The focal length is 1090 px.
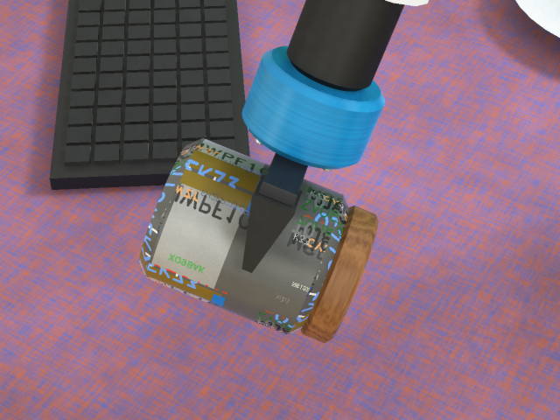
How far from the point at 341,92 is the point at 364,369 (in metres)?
0.20

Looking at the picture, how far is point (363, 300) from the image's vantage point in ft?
2.12

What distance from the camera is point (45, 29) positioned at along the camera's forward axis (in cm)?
83.6

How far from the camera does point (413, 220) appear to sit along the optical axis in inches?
27.35

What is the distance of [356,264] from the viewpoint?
19.40 inches

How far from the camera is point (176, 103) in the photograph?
75.0 centimetres

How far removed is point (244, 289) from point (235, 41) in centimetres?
34.9

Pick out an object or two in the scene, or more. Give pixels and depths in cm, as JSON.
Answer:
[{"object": "jar", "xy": [215, 236], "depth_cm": 48.9}]

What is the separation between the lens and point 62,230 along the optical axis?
0.68m

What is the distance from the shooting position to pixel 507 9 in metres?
0.86

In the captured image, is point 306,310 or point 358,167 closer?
point 306,310

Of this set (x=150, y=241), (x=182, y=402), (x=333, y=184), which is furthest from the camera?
(x=333, y=184)

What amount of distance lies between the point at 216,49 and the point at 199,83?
4.1cm

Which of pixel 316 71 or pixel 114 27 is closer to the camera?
pixel 316 71

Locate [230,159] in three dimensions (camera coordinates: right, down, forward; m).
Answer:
(-0.023, -0.023, 0.506)

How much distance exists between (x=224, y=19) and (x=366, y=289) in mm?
270

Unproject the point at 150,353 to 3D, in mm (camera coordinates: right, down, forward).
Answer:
(-73, 81, 617)

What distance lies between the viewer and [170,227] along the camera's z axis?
0.49 meters
